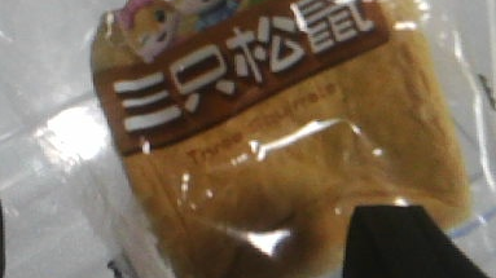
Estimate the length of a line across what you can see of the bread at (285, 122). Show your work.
True size ≈ 7.1 cm
Edges: (127, 173), (435, 75)
Size in the image = sqrt((435 - 127)^2 + (173 - 75)^2) = 323 px
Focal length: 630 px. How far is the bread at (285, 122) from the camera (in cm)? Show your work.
Distance from the camera = focal length * true size / size in the image = 630 * 7.1 / 323 = 13.8 cm
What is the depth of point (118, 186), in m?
0.15
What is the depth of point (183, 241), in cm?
13.5
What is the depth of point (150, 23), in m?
0.14
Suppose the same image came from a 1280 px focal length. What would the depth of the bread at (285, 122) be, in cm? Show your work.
Distance from the camera = focal length * true size / size in the image = 1280 * 7.1 / 323 = 28.1 cm
